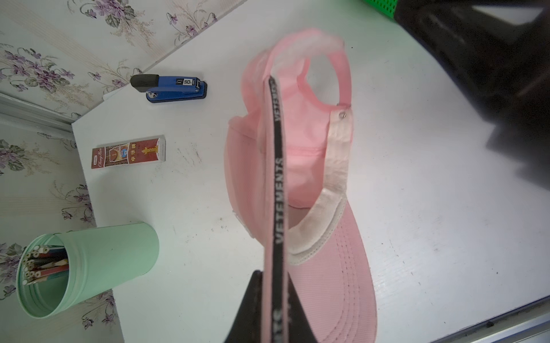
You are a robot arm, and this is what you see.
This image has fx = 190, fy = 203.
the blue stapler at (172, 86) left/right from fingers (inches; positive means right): -8
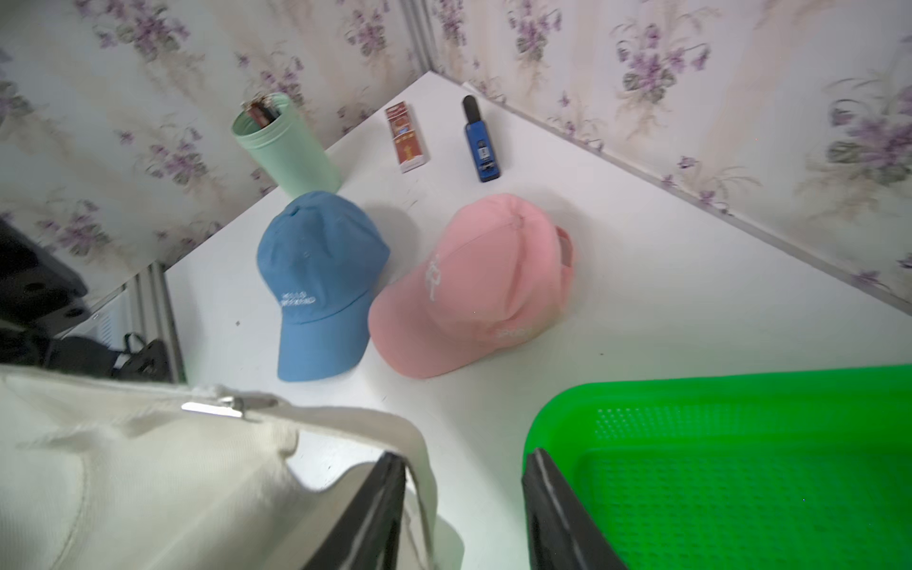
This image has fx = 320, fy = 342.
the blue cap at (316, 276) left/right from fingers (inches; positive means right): -7
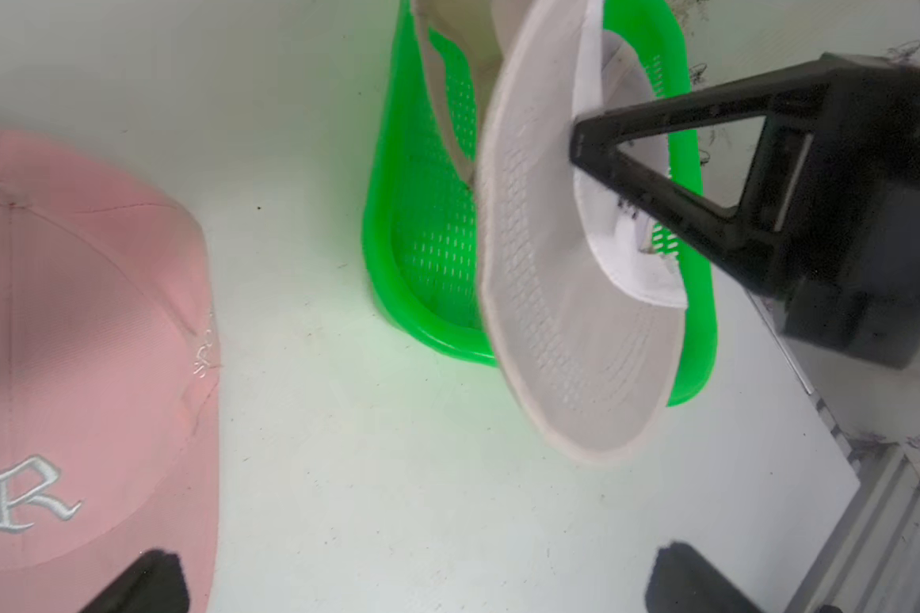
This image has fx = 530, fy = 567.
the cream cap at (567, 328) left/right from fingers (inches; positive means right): +2
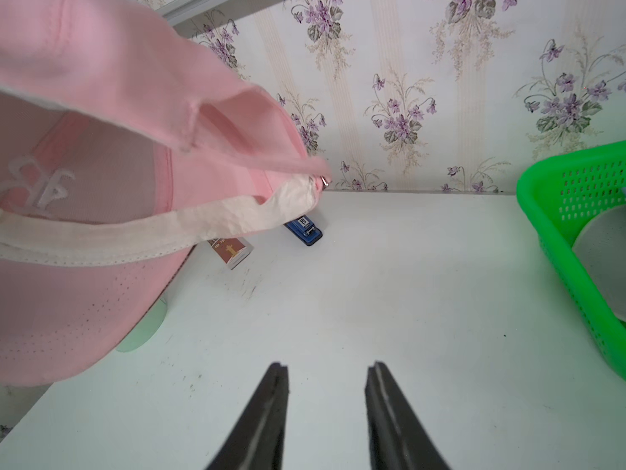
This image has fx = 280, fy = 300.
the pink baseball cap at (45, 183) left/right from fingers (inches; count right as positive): -7
